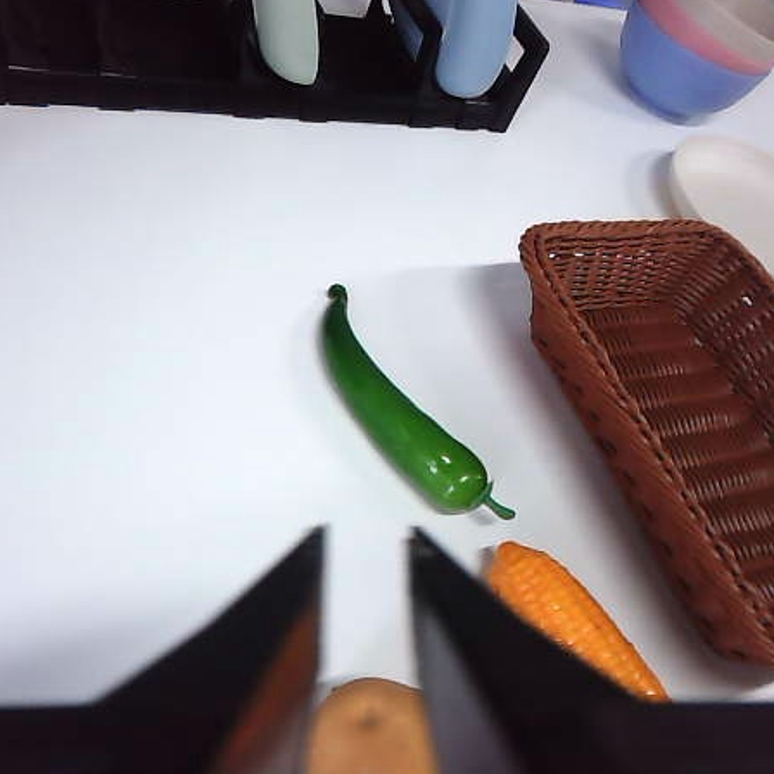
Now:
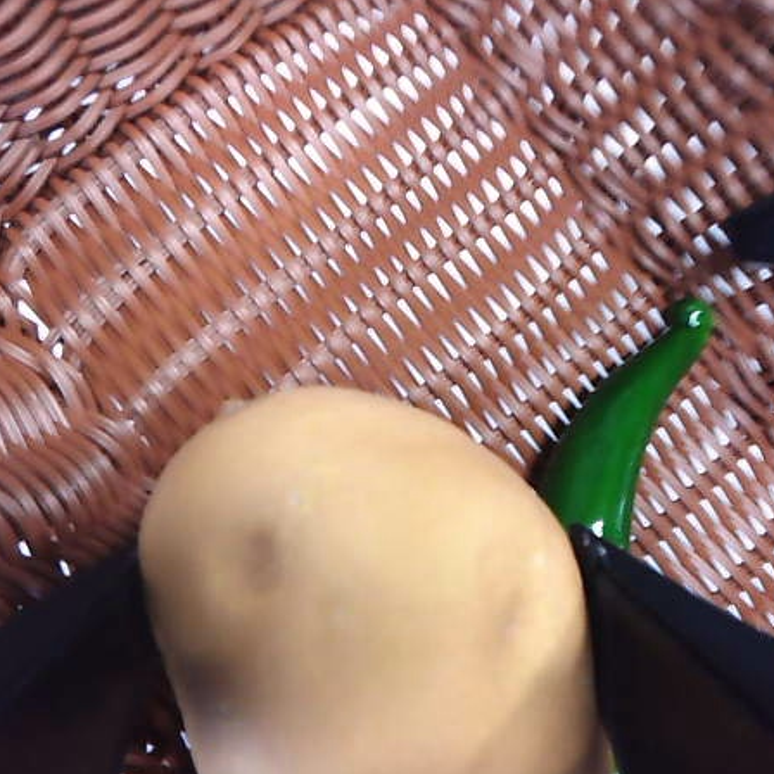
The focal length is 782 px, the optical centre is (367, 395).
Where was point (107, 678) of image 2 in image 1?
on the gripper
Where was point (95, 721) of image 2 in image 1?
on the gripper
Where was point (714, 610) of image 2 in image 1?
on the gripper
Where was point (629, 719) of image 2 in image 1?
on the gripper
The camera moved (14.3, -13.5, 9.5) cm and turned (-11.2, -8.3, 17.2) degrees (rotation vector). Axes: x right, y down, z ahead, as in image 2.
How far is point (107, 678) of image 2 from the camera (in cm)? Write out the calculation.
In image 1: it moves with the camera, so can't triangulate
Depth by eye ≈ 10.4 cm
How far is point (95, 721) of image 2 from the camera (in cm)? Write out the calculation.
In image 1: it moves with the camera, so can't triangulate
Depth by eye ≈ 10.1 cm
